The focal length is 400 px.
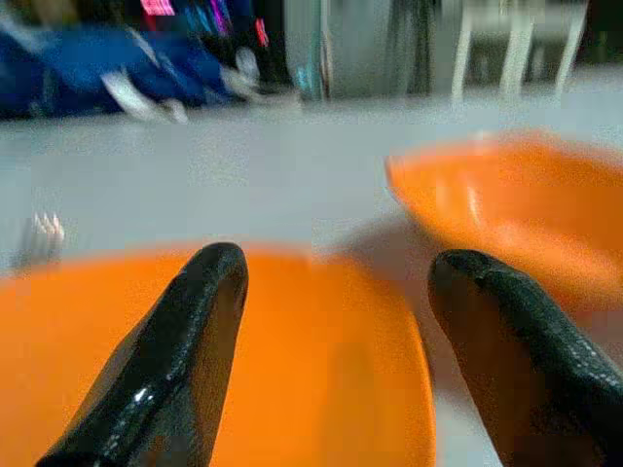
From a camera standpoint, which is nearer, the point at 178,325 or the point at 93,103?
the point at 178,325

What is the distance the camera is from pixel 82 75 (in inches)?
25.47

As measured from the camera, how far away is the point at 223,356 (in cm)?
8.0

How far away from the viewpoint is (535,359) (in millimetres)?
62

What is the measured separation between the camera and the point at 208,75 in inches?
30.88

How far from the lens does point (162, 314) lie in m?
0.067

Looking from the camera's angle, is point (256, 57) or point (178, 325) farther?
point (256, 57)

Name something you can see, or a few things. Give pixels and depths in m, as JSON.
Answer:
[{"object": "bowl", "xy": [505, 214], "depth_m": 0.281}]

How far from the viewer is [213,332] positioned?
0.233 feet

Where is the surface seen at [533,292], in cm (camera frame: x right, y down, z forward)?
(4.1, 1.2, 7.1)

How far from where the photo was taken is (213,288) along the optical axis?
75 millimetres

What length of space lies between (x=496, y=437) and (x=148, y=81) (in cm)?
77.6

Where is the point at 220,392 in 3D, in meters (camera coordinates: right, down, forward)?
(-0.018, 0.033, 0.078)

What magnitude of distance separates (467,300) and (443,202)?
0.657 feet

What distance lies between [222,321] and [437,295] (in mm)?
54

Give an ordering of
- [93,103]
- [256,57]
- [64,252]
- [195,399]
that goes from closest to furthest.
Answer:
[195,399] → [64,252] → [93,103] → [256,57]

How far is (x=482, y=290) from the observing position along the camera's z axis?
77 mm
